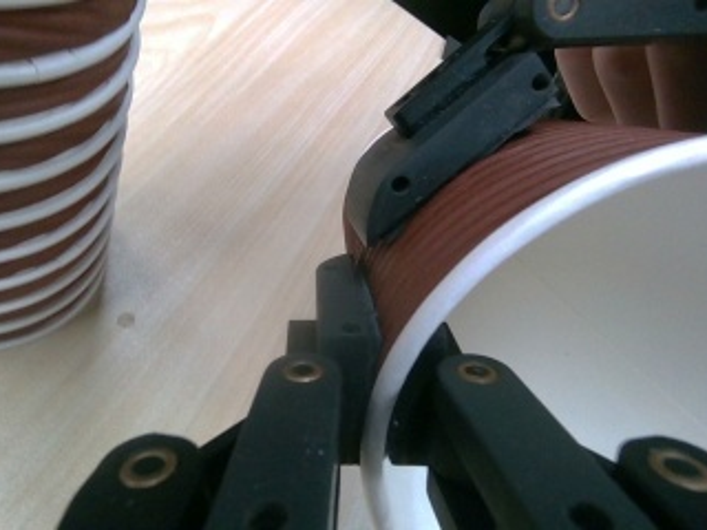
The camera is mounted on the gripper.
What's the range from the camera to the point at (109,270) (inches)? Its depth is about 7.3 inches.
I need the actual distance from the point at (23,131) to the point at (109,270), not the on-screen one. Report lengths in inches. Best guess: 4.3 inches.
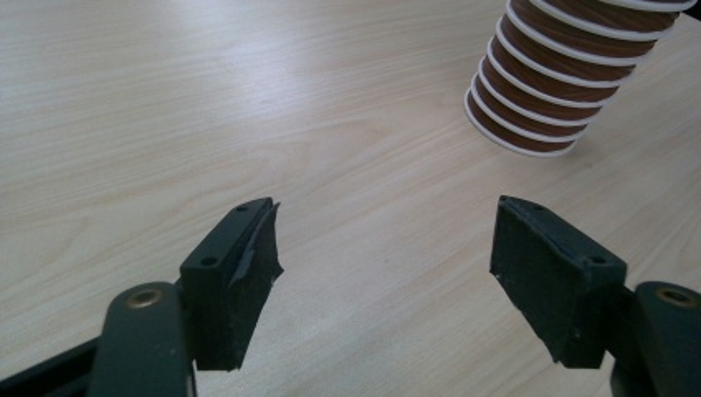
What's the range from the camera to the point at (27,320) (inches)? Its depth is about 5.7 inches.
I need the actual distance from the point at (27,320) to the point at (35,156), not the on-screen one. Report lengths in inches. Best guess: 3.8 inches.
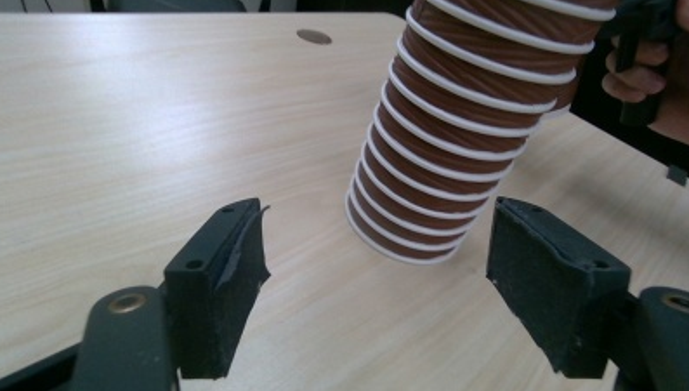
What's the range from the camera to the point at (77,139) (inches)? Its depth is about 9.9 inches.
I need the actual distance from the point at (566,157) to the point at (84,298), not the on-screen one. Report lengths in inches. Best guess: 18.0 inches.
